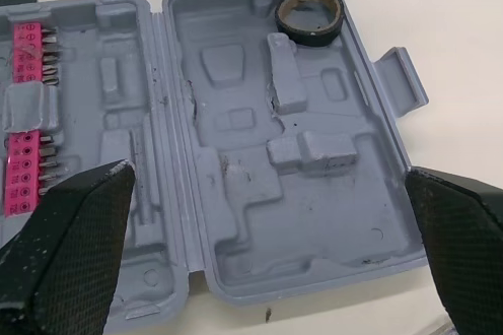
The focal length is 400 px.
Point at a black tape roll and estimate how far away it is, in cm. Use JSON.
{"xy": [320, 36], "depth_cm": 25.2}
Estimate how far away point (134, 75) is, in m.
0.243
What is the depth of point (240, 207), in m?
0.213
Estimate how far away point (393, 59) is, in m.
0.230
